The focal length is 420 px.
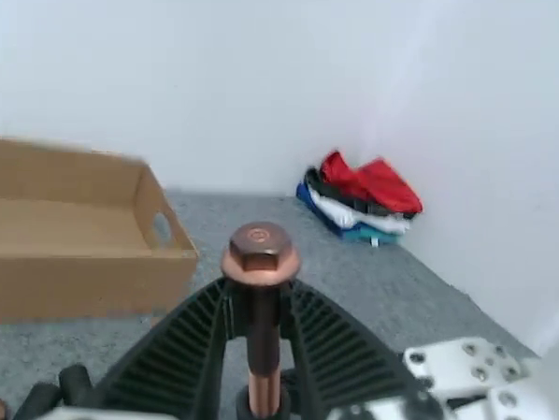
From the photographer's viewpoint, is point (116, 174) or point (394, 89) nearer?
point (116, 174)

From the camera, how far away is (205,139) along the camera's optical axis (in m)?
0.616

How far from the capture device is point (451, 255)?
690 millimetres

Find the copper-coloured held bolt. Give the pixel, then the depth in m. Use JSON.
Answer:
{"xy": [257, 254], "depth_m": 0.116}

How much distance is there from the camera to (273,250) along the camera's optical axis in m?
0.117

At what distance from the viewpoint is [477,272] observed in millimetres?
664

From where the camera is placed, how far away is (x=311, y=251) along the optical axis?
577 millimetres

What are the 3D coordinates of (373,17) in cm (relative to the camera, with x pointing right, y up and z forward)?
(14.2, 29.1, 64.4)

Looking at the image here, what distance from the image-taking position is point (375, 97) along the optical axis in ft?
2.497

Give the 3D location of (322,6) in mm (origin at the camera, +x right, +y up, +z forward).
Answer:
(60, 280, 585)

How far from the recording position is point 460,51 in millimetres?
672

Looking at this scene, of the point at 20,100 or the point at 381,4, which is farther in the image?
the point at 381,4

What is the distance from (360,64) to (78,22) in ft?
1.391

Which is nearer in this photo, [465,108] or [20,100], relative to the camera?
[20,100]

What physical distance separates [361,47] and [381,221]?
0.278m

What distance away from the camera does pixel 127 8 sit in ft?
1.501

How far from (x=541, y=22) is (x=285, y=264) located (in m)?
0.646

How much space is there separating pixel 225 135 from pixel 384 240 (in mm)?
308
